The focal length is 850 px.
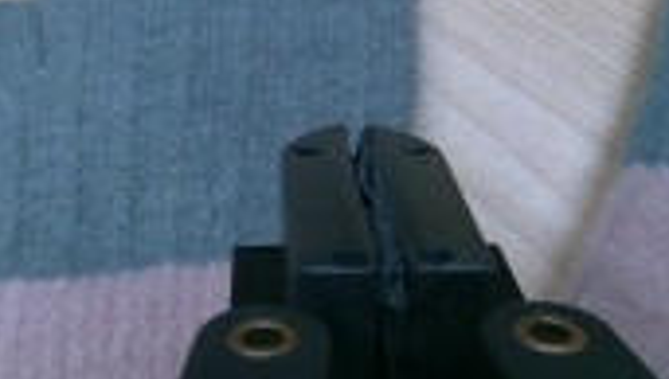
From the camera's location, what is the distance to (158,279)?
16.9 cm

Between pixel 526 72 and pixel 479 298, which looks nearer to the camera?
pixel 479 298

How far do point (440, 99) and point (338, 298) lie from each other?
110 millimetres

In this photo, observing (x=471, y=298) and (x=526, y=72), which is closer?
(x=471, y=298)

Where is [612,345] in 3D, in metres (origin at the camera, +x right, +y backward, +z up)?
(0.022, -0.071, -0.013)

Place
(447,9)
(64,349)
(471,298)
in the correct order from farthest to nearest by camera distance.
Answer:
(447,9) > (64,349) > (471,298)

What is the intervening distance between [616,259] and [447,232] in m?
0.099

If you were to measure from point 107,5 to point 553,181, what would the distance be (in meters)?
0.103

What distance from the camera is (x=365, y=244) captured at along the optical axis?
81mm

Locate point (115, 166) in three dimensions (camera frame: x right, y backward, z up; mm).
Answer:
(-45, -174, 5)

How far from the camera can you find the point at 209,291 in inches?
6.62

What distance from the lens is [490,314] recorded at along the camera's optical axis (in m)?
0.074

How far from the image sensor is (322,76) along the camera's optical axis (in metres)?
0.180

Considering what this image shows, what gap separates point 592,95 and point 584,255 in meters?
0.034

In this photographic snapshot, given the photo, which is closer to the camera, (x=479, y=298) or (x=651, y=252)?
(x=479, y=298)

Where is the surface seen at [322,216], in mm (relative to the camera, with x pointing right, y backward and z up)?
(-1, -86, -3)

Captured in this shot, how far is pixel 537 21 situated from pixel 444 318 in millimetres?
123

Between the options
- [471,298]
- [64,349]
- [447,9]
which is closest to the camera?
[471,298]

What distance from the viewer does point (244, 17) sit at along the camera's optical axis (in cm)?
18.4

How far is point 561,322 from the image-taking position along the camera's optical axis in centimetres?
7.4

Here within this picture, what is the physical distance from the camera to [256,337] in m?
0.072

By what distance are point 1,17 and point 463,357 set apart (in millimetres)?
145

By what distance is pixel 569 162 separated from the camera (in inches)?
6.95
